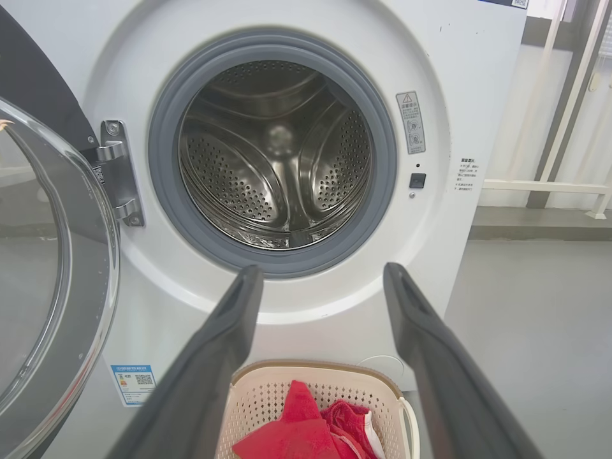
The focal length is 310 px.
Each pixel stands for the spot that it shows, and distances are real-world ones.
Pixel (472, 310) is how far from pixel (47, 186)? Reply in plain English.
Around 38.3 inches.
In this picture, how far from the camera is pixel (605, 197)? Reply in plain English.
Estimated at 51.0 inches.
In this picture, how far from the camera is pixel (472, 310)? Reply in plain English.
Estimated at 34.7 inches.
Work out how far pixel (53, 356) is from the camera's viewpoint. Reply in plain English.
11.5 inches from the camera.
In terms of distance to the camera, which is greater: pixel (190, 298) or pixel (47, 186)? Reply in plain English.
The farther one is pixel (190, 298).
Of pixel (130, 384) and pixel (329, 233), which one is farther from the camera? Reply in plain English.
My answer is pixel (130, 384).
